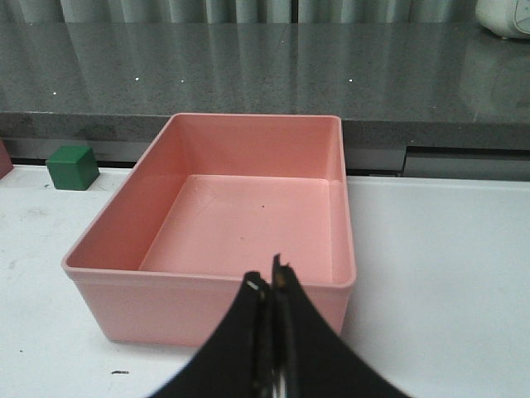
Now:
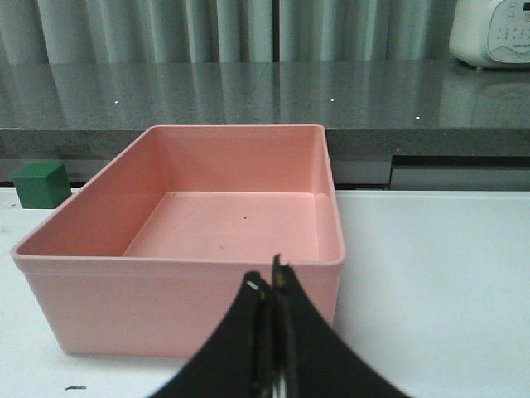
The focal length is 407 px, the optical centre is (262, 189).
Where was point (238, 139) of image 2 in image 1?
[257, 129]
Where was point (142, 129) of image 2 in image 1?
[165, 116]
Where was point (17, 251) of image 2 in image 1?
[66, 263]
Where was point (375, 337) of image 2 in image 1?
[378, 334]
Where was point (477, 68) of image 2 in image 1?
[502, 38]
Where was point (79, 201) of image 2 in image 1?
[113, 206]
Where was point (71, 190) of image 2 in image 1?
[99, 169]
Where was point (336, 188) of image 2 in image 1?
[350, 175]
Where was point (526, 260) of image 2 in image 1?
[524, 260]
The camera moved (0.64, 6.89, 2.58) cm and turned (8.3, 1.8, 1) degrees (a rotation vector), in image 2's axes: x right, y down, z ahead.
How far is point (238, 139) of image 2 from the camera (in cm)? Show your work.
Match in image 1: (257, 129)
Lens distortion: small
Corrected for the turn = (257, 129) rotated by (-8.3, -1.8, -1) degrees = (244, 189)
Shift in y = 189 - 139 = 50 px
Pixels from centre = 189 - 189 = 0 px
Depth = (focal length * move down - pixels from centre * move ahead) / shift = (407 * 6.89 - 0 * 2.58) / 50 = (2804.23 - 0) / 50 = 2804.23 / 50 = 56.1 cm
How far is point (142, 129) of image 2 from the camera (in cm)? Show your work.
Match in image 1: (165, 116)
Lens distortion: small
Corrected for the turn = (165, 116) rotated by (-8.3, -1.8, -1) degrees = (152, 177)
Shift in y = 177 - 129 = 48 px
Pixels from centre = 177 - 189 = -12 px
Depth = (focal length * move down - pixels from centre * move ahead) / shift = (407 * 6.89 - (-12) * 2.58) / 48 = (2804.23 - (-30.96)) / 48 = 2835.19 / 48 = 59.1 cm
